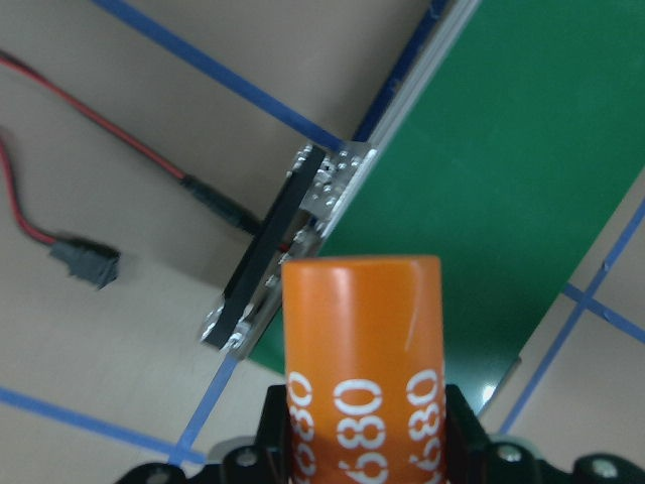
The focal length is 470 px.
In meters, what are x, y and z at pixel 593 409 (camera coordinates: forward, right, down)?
(0.415, 0.239, 0.148)

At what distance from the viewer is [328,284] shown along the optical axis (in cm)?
12.3

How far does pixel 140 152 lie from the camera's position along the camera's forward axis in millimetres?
282

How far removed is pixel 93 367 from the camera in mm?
305

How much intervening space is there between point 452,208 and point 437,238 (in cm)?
1.8

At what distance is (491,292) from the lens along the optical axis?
0.277 metres

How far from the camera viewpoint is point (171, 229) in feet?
0.973

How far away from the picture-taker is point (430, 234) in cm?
26.0

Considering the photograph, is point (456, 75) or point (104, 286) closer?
point (456, 75)

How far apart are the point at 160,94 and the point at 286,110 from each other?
0.249ft

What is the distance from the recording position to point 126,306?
30.1cm

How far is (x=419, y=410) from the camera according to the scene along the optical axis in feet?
0.408

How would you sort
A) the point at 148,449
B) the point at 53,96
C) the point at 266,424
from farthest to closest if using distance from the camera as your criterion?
the point at 148,449, the point at 53,96, the point at 266,424

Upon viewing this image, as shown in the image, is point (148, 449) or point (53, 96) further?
point (148, 449)

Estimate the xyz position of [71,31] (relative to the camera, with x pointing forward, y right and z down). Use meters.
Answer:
(0.260, -0.142, -0.119)

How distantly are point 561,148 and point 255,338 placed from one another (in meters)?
0.203

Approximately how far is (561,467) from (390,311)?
404mm
